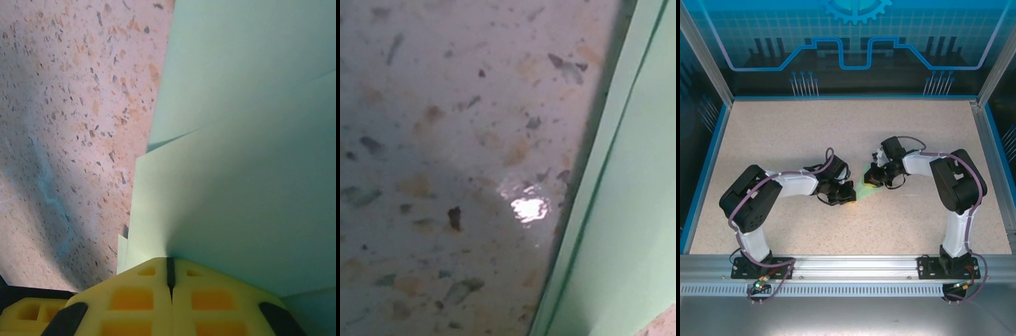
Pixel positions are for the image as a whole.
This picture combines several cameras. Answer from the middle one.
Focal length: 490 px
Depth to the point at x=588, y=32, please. 2.7 inches.
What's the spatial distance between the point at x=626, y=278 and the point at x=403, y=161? 1.9 inches.
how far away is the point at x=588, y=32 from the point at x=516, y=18 0.4 inches.
